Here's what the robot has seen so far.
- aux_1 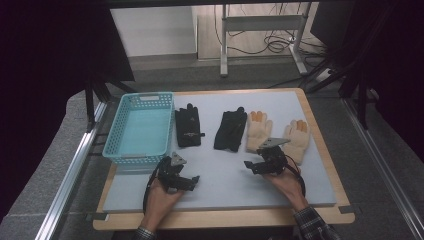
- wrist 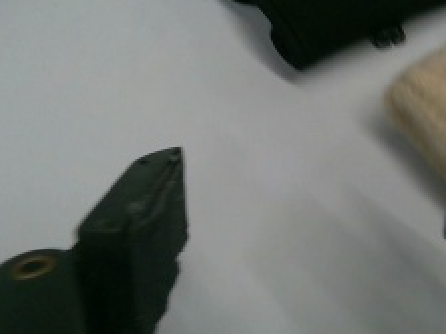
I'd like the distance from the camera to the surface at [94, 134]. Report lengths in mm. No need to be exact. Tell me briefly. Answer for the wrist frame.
Maybe 158mm.
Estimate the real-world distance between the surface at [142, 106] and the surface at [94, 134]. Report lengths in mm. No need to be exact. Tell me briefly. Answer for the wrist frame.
Roughly 19mm in a straight line.
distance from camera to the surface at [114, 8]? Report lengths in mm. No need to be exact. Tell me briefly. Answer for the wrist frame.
Close to 190mm.
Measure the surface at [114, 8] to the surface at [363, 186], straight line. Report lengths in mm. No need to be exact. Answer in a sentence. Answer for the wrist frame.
They're about 130mm apart.
